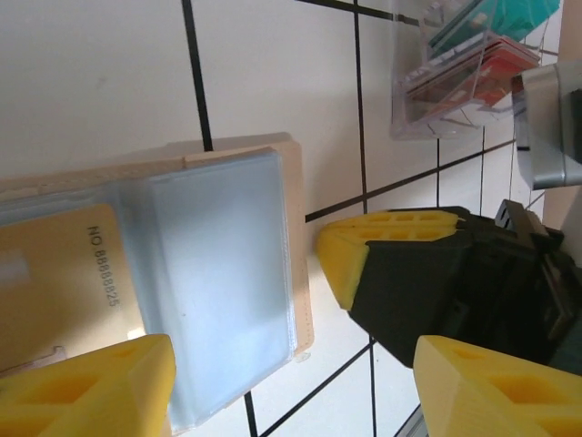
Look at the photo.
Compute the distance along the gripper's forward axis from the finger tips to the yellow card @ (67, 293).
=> That'd be 1.0 centimetres.
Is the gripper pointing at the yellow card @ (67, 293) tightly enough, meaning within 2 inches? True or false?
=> false
